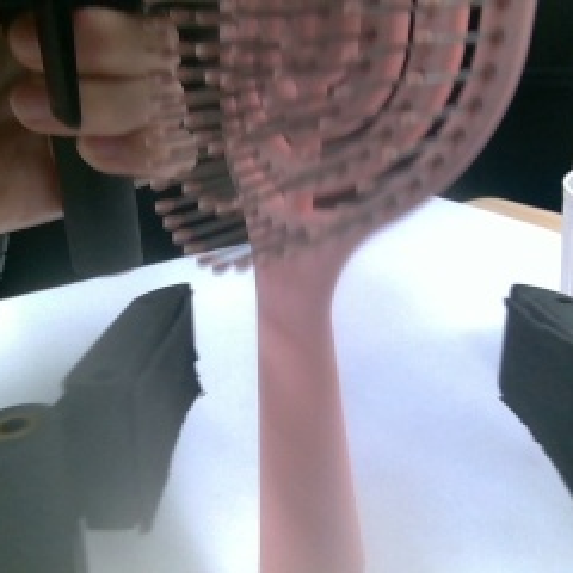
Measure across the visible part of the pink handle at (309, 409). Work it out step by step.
True size ≈ 1.9 cm
Opposite edges: (261, 411), (342, 409)
Apparent size = sqrt((342 - 261)^2 + (411 - 409)^2) = 81 px
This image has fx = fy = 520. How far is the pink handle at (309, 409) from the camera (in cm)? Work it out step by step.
Depth = focal length * true size / apparent size = 520 * 1.9 / 81 = 12.2 cm
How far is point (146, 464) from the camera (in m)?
0.076
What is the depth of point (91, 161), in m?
0.153
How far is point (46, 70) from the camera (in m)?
0.117
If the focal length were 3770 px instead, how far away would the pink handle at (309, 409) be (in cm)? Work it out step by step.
Depth = focal length * true size / apparent size = 3770 * 1.9 / 81 = 88.4 cm
